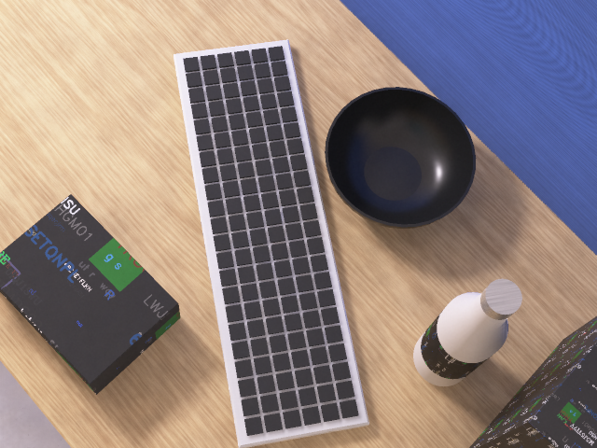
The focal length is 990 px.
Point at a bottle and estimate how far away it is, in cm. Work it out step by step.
Pixel: (466, 333)
Opposite edges: (445, 307), (492, 354)
Size in the image = sqrt((492 - 445)^2 + (354 - 307)^2) = 66 px
True size ≈ 5.7 cm
Distance from the camera = focal length * true size / size in the image = 990 * 5.7 / 66 = 85.5 cm
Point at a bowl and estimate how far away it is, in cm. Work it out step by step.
Pixel: (399, 158)
Opposite edges: (326, 157), (475, 157)
Size in the image = 475 - 326 = 149 px
True size ≈ 15.6 cm
Distance from the camera = focal length * true size / size in the image = 990 * 15.6 / 149 = 103.7 cm
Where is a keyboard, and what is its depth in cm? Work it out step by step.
Pixel: (268, 246)
Opposite edges: (239, 46), (304, 436)
Size in the image = sqrt((304 - 239)^2 + (436 - 46)^2) = 395 px
True size ≈ 43.2 cm
Distance from the camera = focal length * true size / size in the image = 990 * 43.2 / 395 = 108.3 cm
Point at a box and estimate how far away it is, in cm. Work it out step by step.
Pixel: (85, 293)
Opposite edges: (26, 230), (141, 353)
Size in the image = sqrt((141 - 26)^2 + (353 - 230)^2) = 168 px
True size ≈ 16.4 cm
Distance from the camera = focal length * true size / size in the image = 990 * 16.4 / 168 = 96.6 cm
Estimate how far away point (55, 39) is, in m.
1.10
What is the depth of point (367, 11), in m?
1.42
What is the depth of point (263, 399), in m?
0.97
